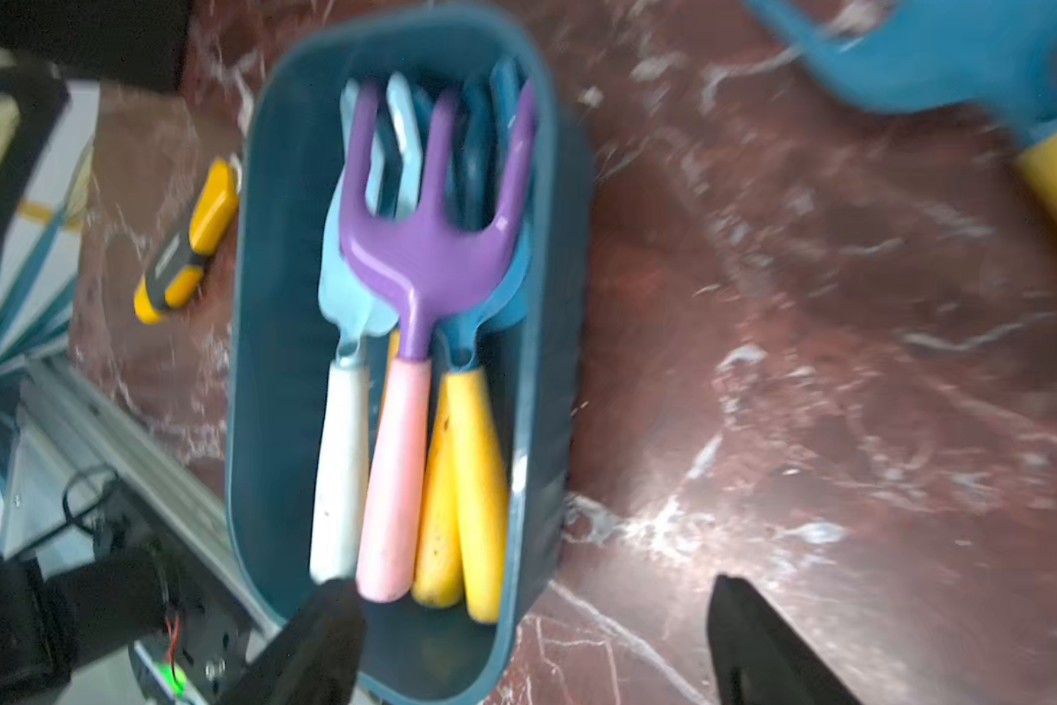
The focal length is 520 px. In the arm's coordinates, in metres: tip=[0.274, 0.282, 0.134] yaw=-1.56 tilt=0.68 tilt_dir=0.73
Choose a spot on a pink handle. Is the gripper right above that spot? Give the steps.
Pink handle: at (394, 496)
Spot straight below the gripper: (685, 452)
Offset right in the picture ≈ -0.112 m
Offset up in the picture ≈ -0.022 m
Picture right, in the arm's axes = (cos(yaw), sin(yaw)) = (cos(-1.56), sin(-1.56)) = (0.011, -1.000)
Picture up, in the arm's axes = (-sin(yaw), cos(yaw)) = (1.000, 0.011)
Move = offset right × picture right + offset up × picture up = -0.112 × (0.011, -1.000) + (-0.022) × (1.000, 0.011) = (-0.023, 0.112) m
Goal = tip + move = (0.274, 0.282) + (-0.023, 0.112) = (0.251, 0.394) m
Length of the move = √((-0.023)² + 0.112²) = 0.114 m
Lined up (within 0.02 m)? 0.114 ≥ 0.02, so no
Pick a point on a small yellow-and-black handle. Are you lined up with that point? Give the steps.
Small yellow-and-black handle: at (174, 276)
Spot straight below the gripper: (685, 452)
Offset right in the picture ≈ -0.348 m
Offset up in the picture ≈ 0.077 m
Picture right, in the arm's axes = (cos(yaw), sin(yaw)) = (cos(-1.56), sin(-1.56)) = (0.011, -1.000)
Picture up, in the arm's axes = (-sin(yaw), cos(yaw)) = (1.000, 0.011)
Move = offset right × picture right + offset up × picture up = -0.348 × (0.011, -1.000) + 0.077 × (1.000, 0.011) = (0.073, 0.349) m
Goal = tip + move = (0.274, 0.282) + (0.073, 0.349) = (0.347, 0.631) m
Length of the move = √(0.073² + 0.349²) = 0.357 m
Lined up (within 0.02 m)? 0.357 ≥ 0.02, so no
